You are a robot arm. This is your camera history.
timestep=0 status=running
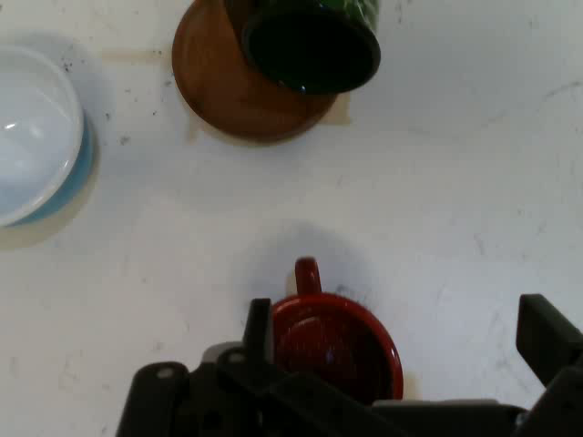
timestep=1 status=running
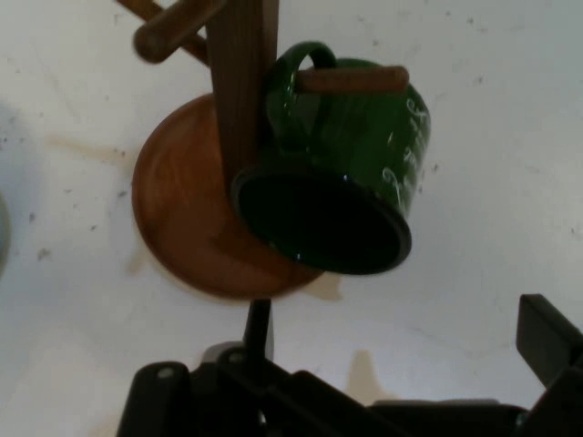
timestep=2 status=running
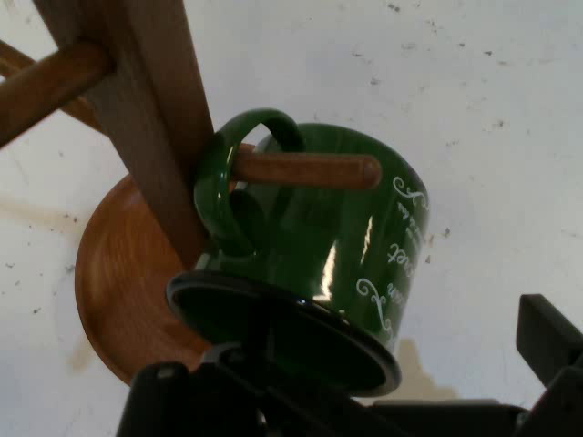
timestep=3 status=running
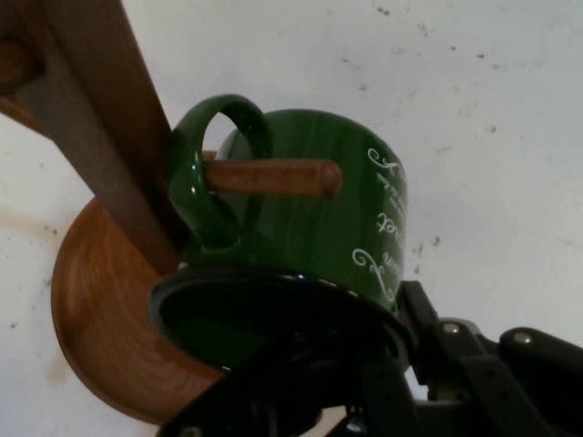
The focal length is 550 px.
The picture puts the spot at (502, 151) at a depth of 13.1 inches.
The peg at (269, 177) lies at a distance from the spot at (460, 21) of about 11.4 inches.
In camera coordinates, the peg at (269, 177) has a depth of 5.5 inches.
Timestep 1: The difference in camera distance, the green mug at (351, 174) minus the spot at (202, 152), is -5.6 inches.
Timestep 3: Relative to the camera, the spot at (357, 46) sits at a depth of 14.5 inches.
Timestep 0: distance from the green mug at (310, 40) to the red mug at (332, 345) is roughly 8.4 inches
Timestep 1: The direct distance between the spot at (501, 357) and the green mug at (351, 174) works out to 7.2 inches.
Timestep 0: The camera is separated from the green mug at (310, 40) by 15.1 inches.
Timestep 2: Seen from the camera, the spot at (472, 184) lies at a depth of 13.1 inches.
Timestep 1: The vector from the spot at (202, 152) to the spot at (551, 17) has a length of 11.8 inches.
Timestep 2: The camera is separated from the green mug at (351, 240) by 7.1 inches.
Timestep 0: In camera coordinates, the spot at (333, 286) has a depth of 16.5 inches.
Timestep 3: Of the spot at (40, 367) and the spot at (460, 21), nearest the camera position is the spot at (40, 367).
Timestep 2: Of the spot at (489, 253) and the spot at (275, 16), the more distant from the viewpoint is the spot at (275, 16).
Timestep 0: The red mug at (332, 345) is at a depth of 15.3 inches.
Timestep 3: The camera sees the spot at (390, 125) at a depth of 13.5 inches.
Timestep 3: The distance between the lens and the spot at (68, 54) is 4.4 inches.
